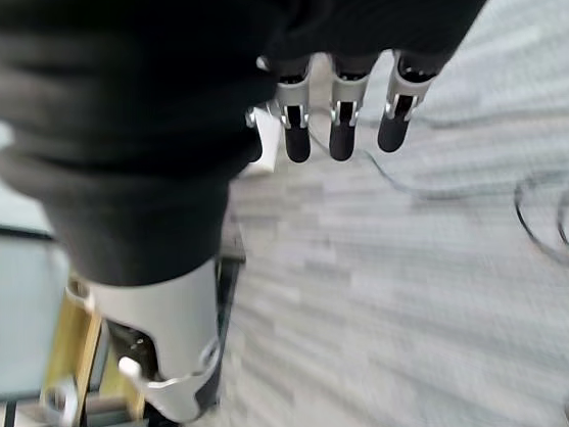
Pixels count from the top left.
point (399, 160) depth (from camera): 31.3 inches
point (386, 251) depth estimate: 30.1 inches
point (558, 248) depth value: 20.6 inches
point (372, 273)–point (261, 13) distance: 30.9 inches
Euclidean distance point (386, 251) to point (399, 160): 8.9 inches
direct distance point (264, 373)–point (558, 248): 32.5 inches
